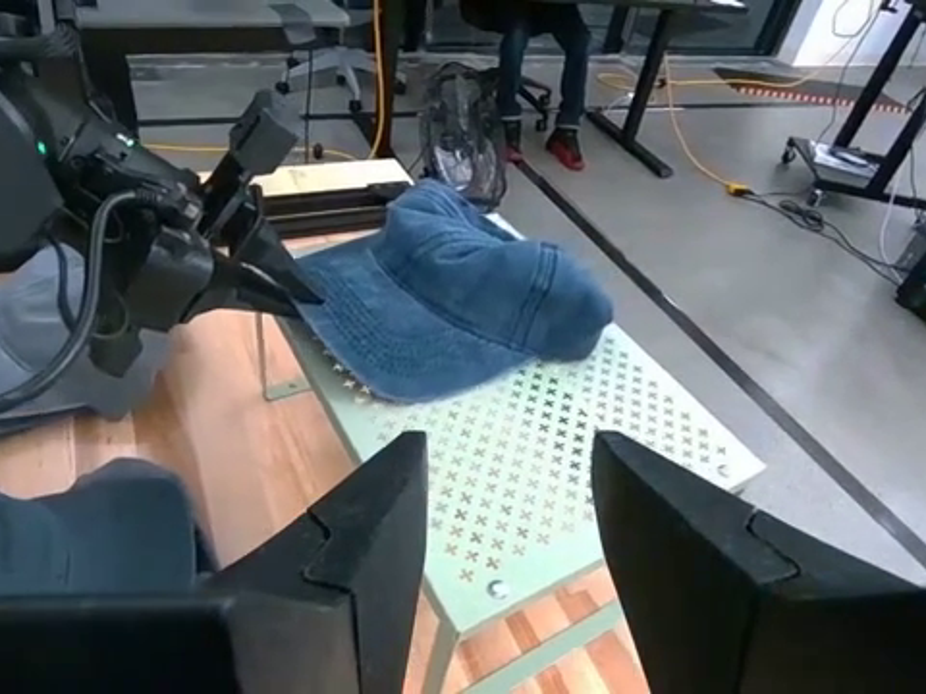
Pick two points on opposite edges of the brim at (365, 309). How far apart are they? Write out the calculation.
Actual size ≈ 14.5 cm
Endpoints: (300, 260), (469, 388)
Size in pixels = √((469 - 300)² + (388 - 260)²) = 212 px
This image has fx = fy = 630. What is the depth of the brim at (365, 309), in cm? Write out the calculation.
Depth = focal length · actual size / size in pixels = 630 · 14.5 / 212 = 43.1 cm
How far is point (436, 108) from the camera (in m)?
2.302
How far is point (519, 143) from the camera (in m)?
3.255
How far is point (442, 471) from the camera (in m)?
0.355
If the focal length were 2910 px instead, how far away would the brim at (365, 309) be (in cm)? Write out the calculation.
Depth = focal length · actual size / size in pixels = 2910 · 14.5 / 212 = 199.0 cm
